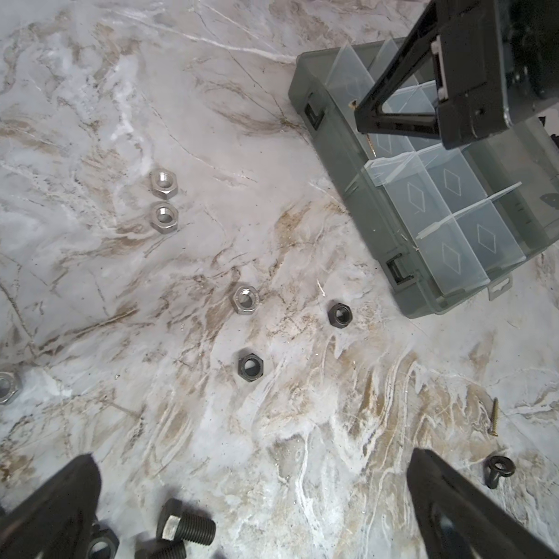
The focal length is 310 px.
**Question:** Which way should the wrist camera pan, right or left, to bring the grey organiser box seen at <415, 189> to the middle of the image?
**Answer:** right

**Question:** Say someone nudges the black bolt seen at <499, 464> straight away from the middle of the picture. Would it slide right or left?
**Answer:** right

